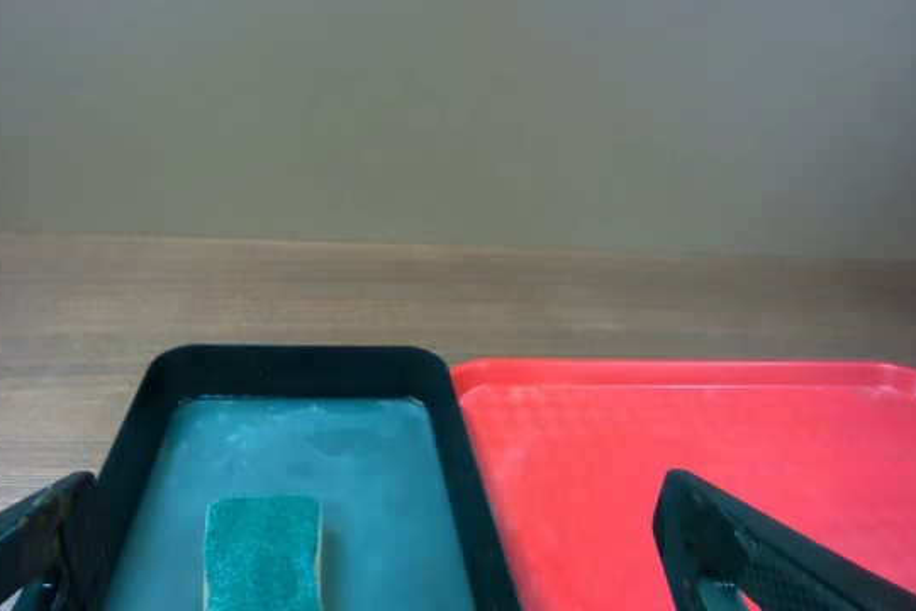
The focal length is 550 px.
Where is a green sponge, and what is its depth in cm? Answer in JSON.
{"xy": [263, 532], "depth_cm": 24.9}
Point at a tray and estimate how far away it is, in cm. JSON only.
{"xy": [798, 431], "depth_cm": 37.7}
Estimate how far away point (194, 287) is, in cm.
50.6
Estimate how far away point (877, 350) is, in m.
0.485
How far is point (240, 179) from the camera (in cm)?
57.9
